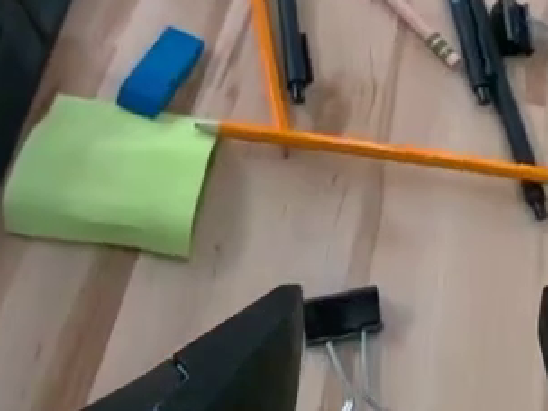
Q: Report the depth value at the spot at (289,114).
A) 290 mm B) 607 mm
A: A)
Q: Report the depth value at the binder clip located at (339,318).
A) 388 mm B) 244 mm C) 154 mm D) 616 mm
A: B)
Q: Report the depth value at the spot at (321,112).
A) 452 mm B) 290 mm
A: B)
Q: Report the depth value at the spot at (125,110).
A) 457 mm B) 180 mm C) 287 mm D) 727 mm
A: C)
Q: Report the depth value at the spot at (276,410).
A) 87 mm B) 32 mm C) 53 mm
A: A)
